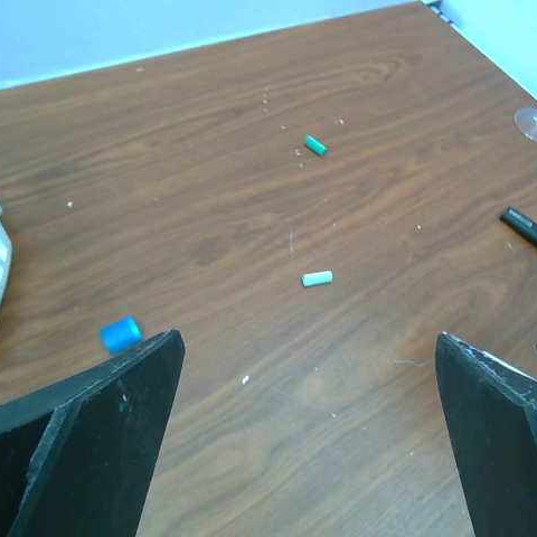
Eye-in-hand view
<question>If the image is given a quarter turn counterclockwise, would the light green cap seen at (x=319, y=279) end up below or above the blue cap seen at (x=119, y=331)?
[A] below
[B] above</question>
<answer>[B] above</answer>
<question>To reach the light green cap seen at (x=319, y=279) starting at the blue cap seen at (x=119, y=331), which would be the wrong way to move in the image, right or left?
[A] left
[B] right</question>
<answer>[A] left</answer>
